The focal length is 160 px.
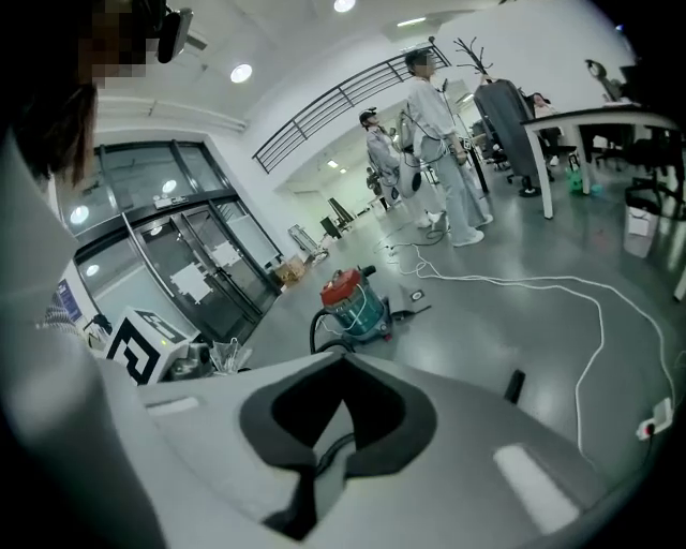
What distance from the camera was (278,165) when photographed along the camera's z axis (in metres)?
4.035

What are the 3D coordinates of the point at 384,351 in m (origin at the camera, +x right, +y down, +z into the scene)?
(0.225, 0.453, 0.872)

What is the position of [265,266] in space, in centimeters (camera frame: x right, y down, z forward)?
(-182.0, -15.0, 346.9)

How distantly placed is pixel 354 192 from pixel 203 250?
707.4cm

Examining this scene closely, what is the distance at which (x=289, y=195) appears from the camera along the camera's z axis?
5115 millimetres

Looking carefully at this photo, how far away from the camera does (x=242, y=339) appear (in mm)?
2263

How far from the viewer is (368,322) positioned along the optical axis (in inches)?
36.54

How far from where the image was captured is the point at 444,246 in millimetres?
1361

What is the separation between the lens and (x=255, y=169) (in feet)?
12.832

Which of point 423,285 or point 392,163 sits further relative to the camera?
point 392,163

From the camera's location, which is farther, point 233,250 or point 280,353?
point 233,250

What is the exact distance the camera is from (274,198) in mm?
4286

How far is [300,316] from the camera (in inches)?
74.81

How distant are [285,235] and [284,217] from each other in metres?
0.697

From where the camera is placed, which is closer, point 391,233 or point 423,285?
point 423,285

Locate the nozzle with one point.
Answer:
(517, 386)

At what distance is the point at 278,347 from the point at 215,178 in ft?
14.073

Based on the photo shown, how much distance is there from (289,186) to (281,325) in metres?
4.913
